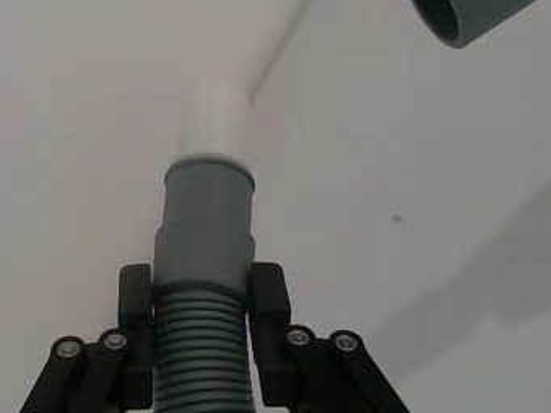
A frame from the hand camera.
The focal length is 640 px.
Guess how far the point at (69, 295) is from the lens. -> 14.0 inches
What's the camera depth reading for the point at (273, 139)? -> 14.3 inches
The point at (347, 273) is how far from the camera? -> 11.0 inches
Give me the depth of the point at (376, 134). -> 13.0 inches
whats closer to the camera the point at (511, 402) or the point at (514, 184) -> the point at (511, 402)
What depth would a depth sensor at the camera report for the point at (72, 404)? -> 4.5 inches
